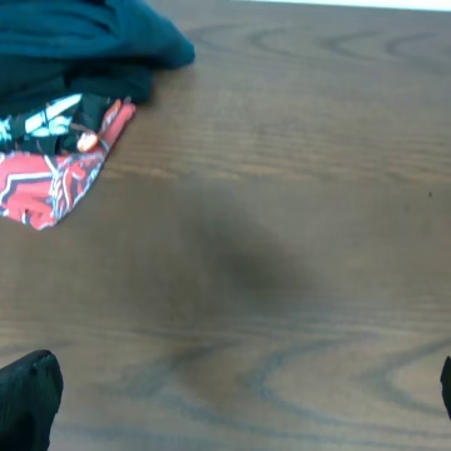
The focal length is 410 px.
the cloth located at [29, 187] offset from fingertips along pointing direction (centimetres): 30.6
the cloth located at [29, 187] lateral displacement relative to the gripper (centimetres; positive means right): -22.3
